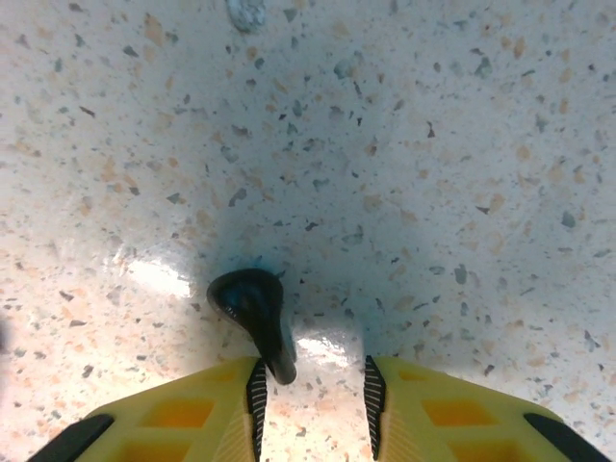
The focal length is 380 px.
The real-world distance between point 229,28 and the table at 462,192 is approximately 58 millimeters.
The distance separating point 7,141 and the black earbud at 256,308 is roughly 63 millimeters.
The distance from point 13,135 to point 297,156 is 59 millimeters.
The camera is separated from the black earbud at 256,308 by 78 millimeters.
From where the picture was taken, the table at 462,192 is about 82 millimeters away.
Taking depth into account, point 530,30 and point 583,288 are 60 millimeters apart.
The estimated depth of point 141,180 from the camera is 81 millimeters.
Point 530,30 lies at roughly 72 millimeters from the camera.
